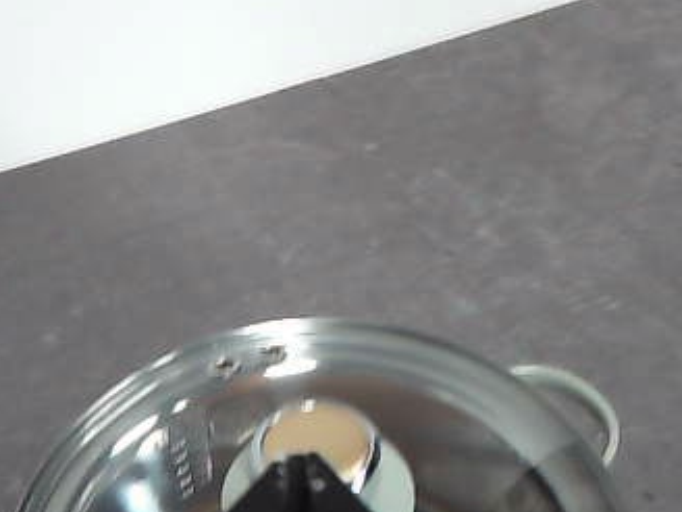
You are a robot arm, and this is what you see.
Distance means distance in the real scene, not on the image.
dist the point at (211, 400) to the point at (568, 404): 17 cm
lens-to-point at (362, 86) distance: 91 cm
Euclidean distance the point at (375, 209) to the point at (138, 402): 38 cm
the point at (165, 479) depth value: 42 cm
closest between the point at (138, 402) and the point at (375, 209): The point at (138, 402)
